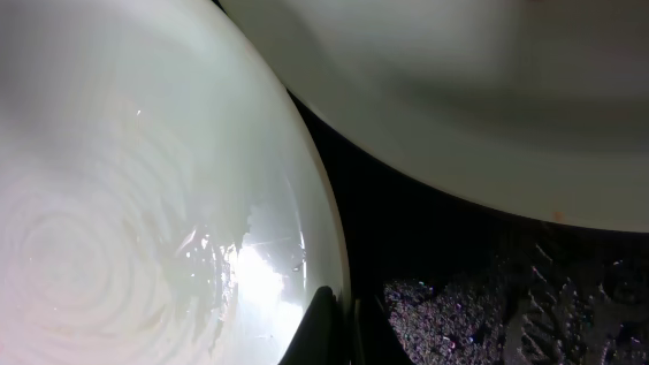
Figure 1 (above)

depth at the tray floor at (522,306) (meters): 0.10
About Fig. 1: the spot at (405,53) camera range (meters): 0.09
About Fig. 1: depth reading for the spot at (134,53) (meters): 0.10
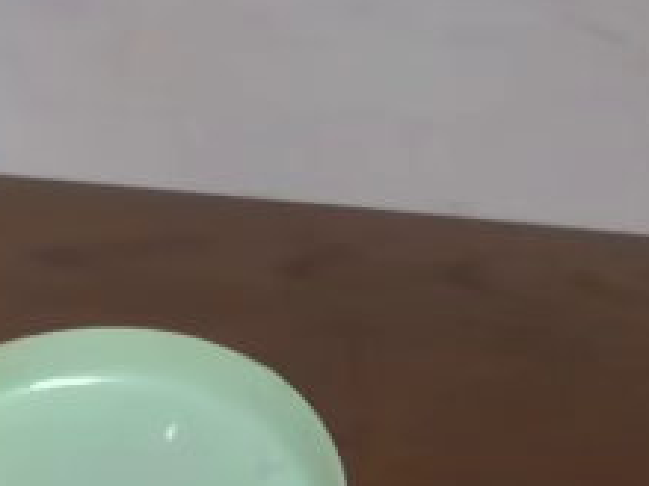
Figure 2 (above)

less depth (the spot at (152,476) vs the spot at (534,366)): spot at (152,476)
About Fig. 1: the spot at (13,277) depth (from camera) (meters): 0.12
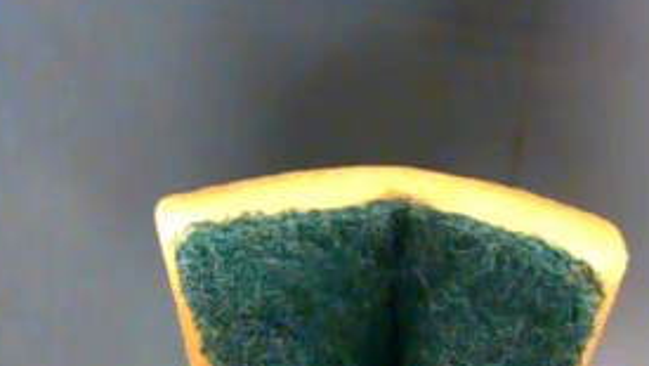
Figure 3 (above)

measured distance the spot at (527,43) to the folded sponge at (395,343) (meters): 0.10
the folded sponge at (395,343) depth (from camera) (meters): 0.09
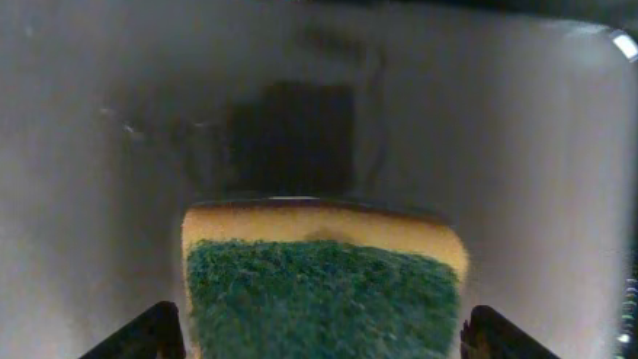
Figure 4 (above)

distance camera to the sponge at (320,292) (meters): 0.09
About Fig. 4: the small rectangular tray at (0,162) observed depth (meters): 0.10
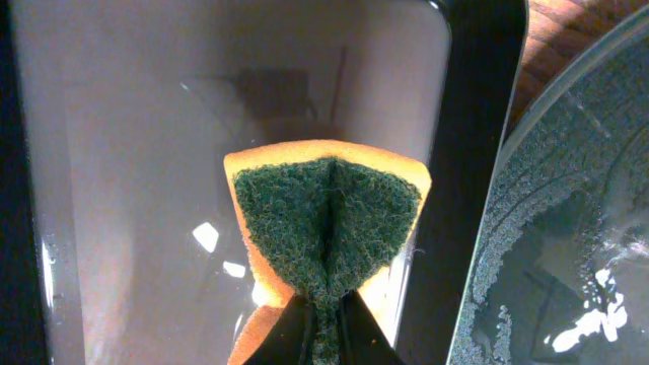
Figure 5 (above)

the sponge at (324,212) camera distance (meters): 0.09
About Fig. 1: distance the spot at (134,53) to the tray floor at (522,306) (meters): 0.12
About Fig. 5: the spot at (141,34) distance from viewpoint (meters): 0.13
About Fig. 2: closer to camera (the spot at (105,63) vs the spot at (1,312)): spot at (1,312)
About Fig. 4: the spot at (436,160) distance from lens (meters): 0.11
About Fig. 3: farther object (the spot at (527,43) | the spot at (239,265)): spot at (527,43)
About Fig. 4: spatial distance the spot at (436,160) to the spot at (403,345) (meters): 0.04
